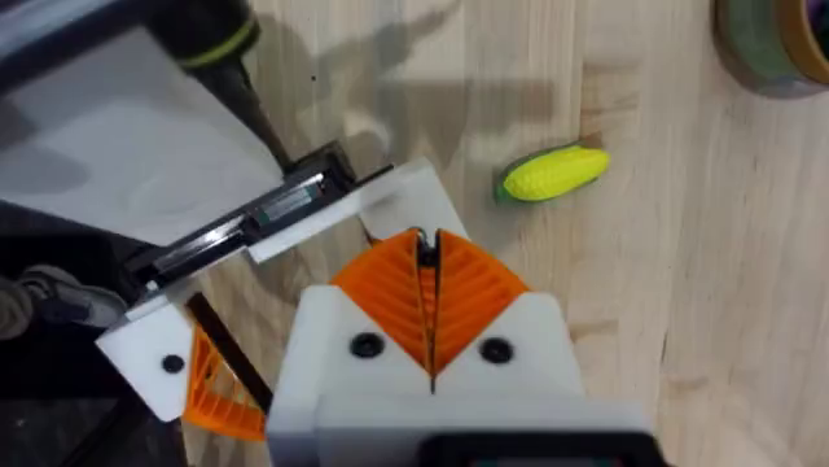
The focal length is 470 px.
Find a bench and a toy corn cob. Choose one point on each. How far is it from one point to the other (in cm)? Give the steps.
Bench: pixel (726, 286), depth ≈ 41.5 cm
Toy corn cob: pixel (555, 173), depth ≈ 35.9 cm
Difference across the image ≈ 19.0 cm
Depth difference = 41.5 - 35.9 = 5.6 cm
Straight-line distance = √(difference across the image² + depth difference²) = √(19.0² + 5.6²) = 19.8 cm
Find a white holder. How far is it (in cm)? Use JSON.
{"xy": [402, 195], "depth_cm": 21.0}
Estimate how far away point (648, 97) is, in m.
0.373
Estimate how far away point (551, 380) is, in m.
0.111
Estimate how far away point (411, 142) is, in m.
0.380
